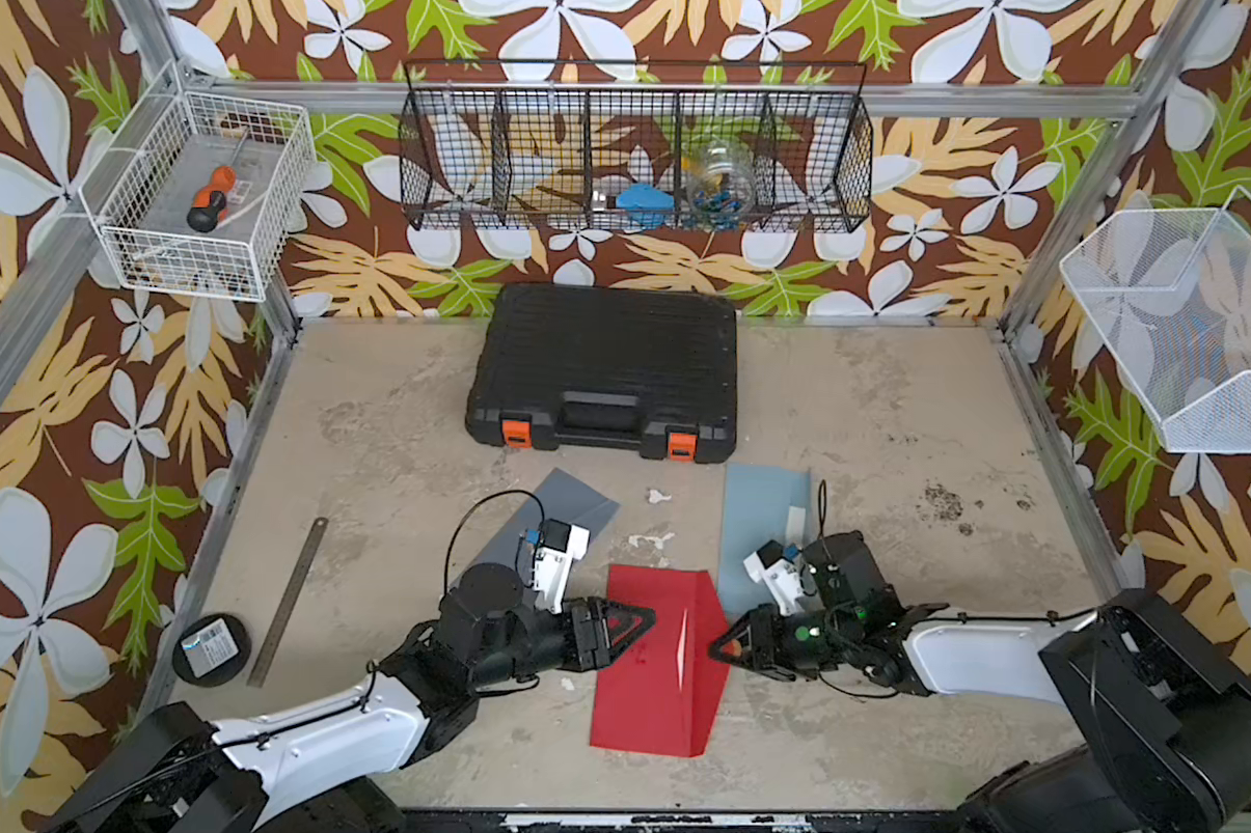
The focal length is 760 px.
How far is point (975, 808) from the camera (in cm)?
66.4
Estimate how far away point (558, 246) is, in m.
1.169
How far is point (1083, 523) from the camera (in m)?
1.040
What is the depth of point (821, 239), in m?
1.148
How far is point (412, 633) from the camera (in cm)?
68.8
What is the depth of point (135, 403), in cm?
87.9
